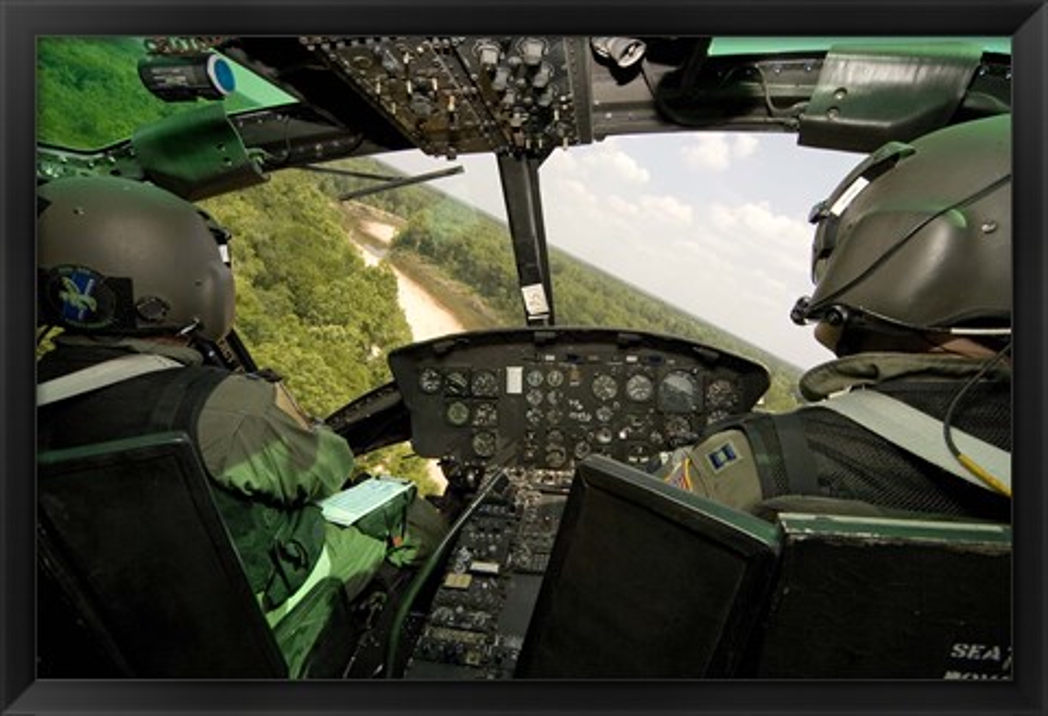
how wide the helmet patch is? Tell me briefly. I'd say 3.5 inches.
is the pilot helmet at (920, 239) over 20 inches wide no
